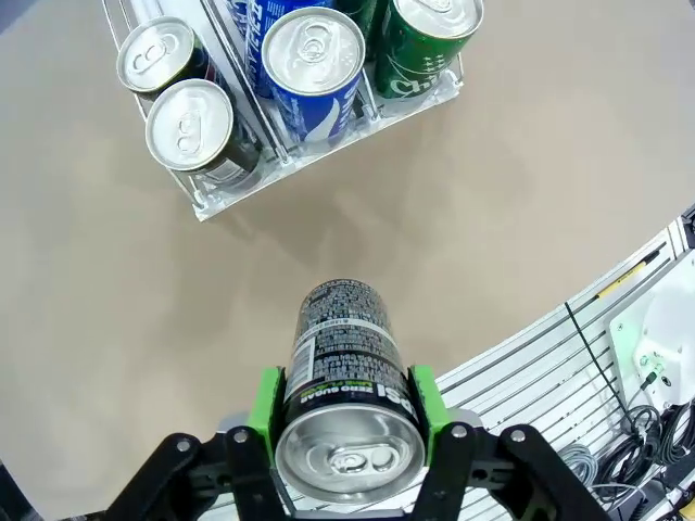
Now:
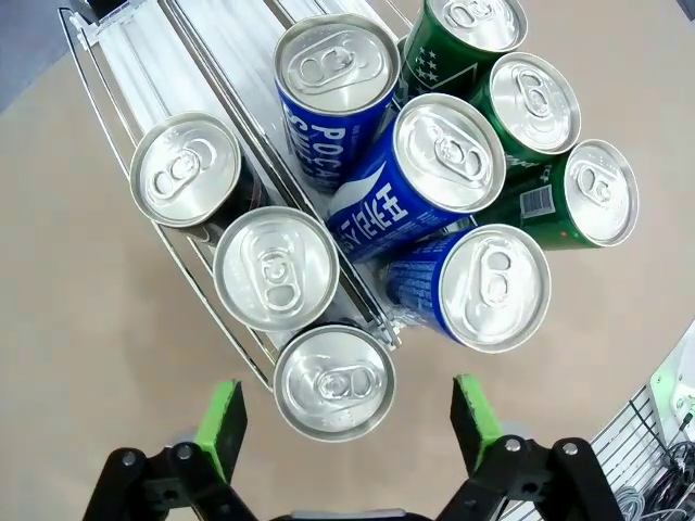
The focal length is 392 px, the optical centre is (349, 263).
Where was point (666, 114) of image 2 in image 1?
[623, 39]
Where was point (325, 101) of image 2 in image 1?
out of view
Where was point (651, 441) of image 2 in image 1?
[609, 398]
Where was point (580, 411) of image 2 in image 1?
[496, 297]
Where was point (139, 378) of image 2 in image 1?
[89, 198]
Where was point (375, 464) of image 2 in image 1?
[269, 299]
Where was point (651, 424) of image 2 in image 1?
[610, 378]
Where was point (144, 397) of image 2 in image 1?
[89, 216]
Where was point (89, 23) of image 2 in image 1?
out of view
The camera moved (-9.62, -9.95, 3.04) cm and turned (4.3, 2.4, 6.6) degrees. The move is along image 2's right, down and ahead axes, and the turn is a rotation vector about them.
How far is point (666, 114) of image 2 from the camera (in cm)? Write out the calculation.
Same point in image 1: (623, 39)
Lens distortion: too large to triangulate
Depth by eye ≈ 32.8 cm
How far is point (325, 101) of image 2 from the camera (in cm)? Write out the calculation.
Same point in image 1: out of view, so can't triangulate
Depth by eye ≈ 14.7 cm
